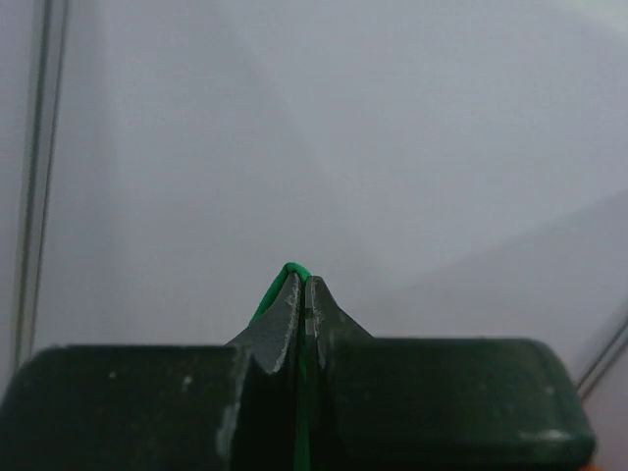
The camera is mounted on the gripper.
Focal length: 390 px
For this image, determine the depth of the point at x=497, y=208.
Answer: 29 inches
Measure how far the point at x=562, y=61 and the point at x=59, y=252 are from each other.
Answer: 36 inches
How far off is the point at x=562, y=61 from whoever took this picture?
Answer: 25 inches
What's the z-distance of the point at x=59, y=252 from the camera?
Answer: 26 inches
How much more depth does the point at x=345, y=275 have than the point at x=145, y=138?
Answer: 5 inches
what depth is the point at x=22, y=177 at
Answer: 23 inches
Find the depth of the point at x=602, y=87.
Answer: 26 inches
